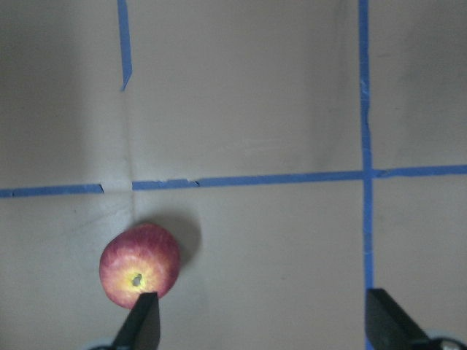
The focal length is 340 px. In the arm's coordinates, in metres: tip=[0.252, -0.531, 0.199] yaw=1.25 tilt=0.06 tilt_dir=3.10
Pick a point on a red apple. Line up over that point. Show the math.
Red apple: pixel (140, 262)
Going straight down, the gripper lands at: (251, 220)
Offset right in the picture ≈ -0.102 m
Offset up in the picture ≈ -0.026 m
Picture right, in the arm's axes = (cos(yaw), sin(yaw)) = (cos(1.25), sin(1.25)) = (0.315, 0.949)
Picture up, in the arm's axes = (-sin(yaw), cos(yaw)) = (-0.949, 0.315)
Move = offset right · picture right + offset up · picture up = -0.102 · (0.315, 0.949) + (-0.026) · (-0.949, 0.315) = (-0.007, -0.105) m
Goal = tip + move = (0.252, -0.531) + (-0.007, -0.105) = (0.245, -0.636) m
Distance to move = √((-0.007)² + (-0.105)²) = 0.105 m
Lined up before the move (within 0.02 m)? 0.105 ≥ 0.02, so no
